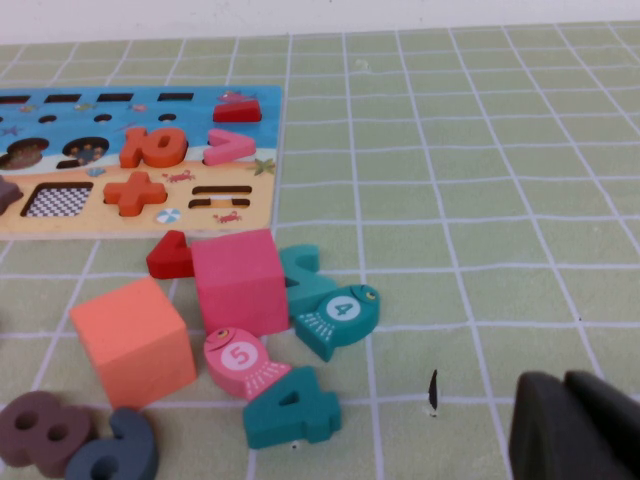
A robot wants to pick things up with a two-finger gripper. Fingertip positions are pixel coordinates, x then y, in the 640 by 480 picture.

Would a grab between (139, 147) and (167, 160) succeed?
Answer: No

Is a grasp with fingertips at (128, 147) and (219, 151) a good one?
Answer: No

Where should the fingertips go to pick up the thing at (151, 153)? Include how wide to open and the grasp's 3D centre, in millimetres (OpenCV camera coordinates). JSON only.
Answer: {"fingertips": [[109, 153], [202, 154]], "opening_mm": 62, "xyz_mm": [-104, -62, 405]}

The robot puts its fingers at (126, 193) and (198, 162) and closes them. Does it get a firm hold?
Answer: No

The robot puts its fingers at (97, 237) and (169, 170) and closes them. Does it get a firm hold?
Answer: No

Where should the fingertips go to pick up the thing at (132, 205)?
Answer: [[95, 218], [171, 183]]

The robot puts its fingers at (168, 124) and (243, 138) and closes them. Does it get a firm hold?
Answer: No

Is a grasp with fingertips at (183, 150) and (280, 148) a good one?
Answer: No

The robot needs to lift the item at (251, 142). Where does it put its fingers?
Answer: [[198, 132], [257, 169]]

